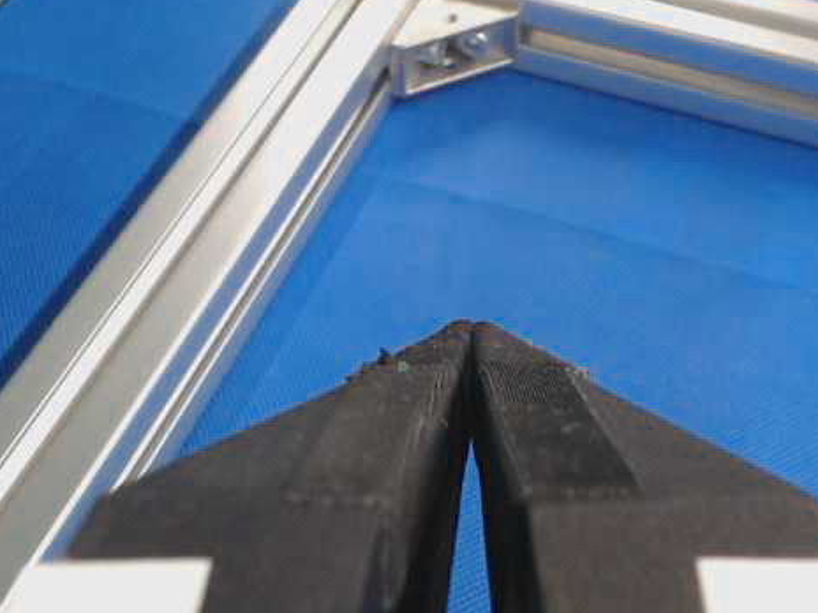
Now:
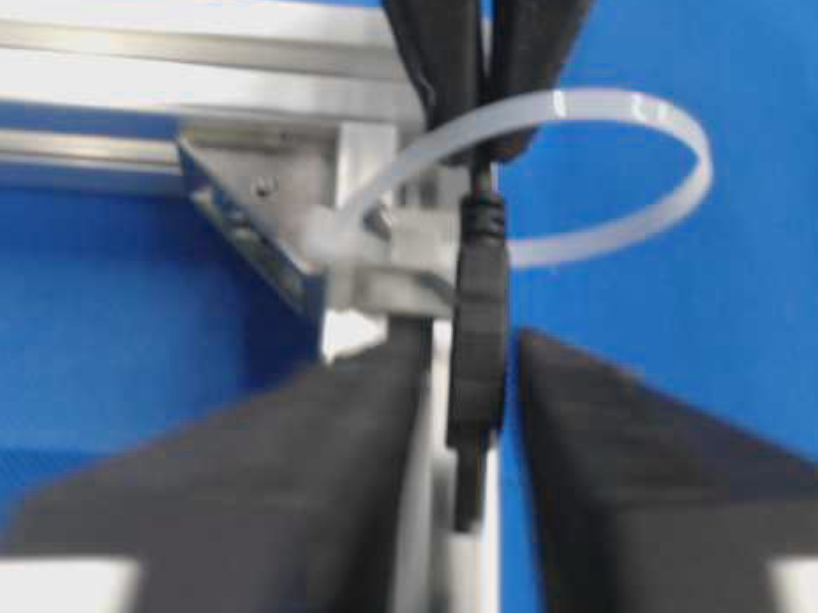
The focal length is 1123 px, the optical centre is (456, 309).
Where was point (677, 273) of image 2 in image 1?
out of view
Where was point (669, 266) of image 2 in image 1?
out of view
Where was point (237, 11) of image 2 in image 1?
out of view
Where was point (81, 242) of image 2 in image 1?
out of view
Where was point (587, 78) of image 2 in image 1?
out of view
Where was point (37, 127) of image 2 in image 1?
out of view
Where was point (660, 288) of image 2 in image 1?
out of view
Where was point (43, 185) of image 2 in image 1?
out of view
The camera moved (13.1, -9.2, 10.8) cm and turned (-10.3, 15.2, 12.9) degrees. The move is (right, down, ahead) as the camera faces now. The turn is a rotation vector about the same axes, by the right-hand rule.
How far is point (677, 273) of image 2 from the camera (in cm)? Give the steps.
In image 1: out of view, so can't triangulate
Estimated depth ≈ 23.2 cm
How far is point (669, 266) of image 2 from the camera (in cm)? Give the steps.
In image 1: out of view, so can't triangulate
Estimated depth ≈ 23.3 cm
